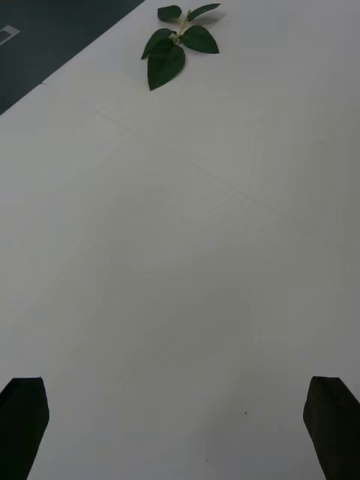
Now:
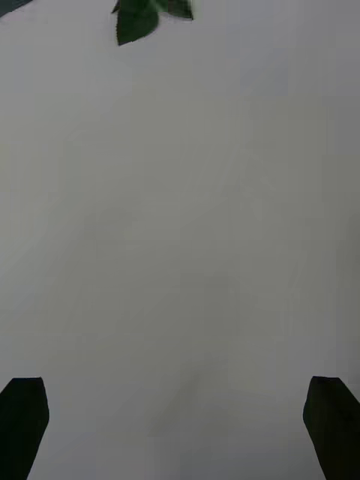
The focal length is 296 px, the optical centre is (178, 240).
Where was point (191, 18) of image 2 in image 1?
[217, 53]
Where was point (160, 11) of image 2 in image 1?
[187, 50]
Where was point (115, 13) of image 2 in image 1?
[145, 59]
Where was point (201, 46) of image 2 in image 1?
[229, 80]
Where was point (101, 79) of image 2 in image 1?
[138, 126]
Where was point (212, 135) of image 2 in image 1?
[249, 172]
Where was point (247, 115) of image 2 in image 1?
[281, 147]
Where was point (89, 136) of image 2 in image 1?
[133, 185]
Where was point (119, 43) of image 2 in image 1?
[151, 89]
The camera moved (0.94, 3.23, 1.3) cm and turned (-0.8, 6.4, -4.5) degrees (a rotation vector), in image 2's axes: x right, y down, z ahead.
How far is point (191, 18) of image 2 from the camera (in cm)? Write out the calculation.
In image 1: (217, 53)
Lens distortion: too large to triangulate
Estimated depth ≈ 34.4 cm
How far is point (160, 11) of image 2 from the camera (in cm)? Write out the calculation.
In image 1: (187, 50)
Lens distortion: too large to triangulate
Estimated depth ≈ 34.8 cm
